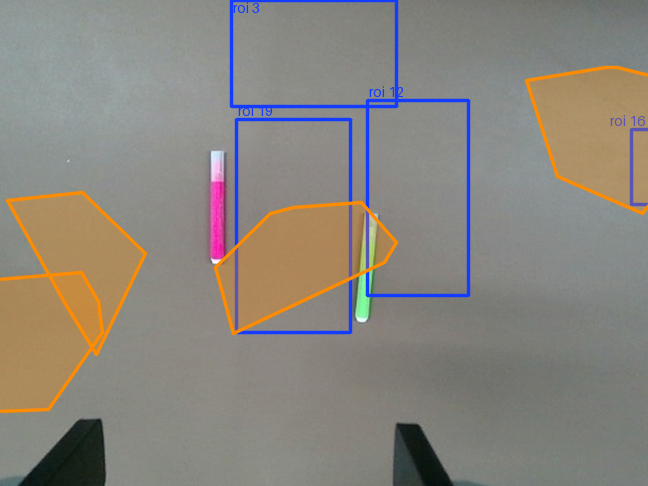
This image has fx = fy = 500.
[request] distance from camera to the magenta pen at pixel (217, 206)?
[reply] About 587 mm
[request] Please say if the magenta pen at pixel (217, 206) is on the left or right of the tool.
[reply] Left
